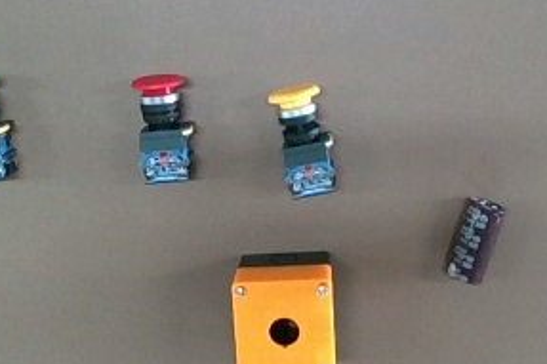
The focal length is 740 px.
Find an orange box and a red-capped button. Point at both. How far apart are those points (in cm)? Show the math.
Orange box: at (281, 288), depth ≈ 52.5 cm
Red-capped button: at (153, 86), depth ≈ 53.6 cm
Difference across the image ≈ 17.2 cm
Depth difference = 53.6 − 52.5 = 1.1 cm
Straight-line distance = √(difference across the image² + depth difference²) = √(17.2² + 1.1²) = 17.2 cm
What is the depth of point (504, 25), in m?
0.550
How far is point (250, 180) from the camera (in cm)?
57.3
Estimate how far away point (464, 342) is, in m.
0.598
